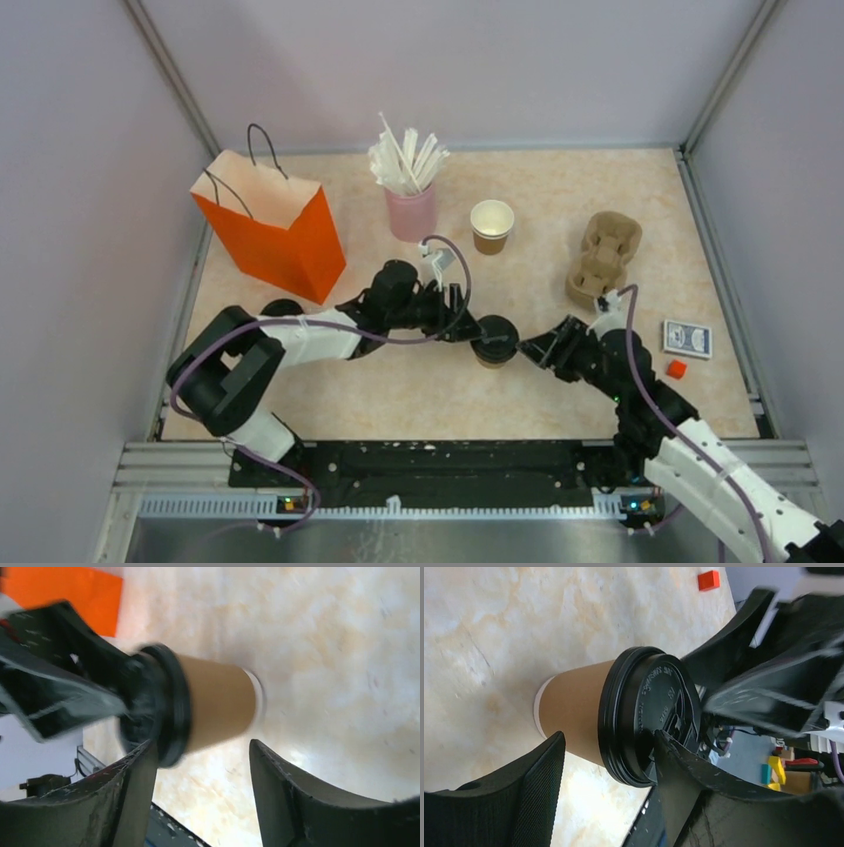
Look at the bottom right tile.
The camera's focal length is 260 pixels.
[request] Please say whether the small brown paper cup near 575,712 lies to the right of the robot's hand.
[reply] No
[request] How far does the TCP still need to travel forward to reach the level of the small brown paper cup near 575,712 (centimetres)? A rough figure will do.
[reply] The small brown paper cup near 575,712: 2 centimetres.
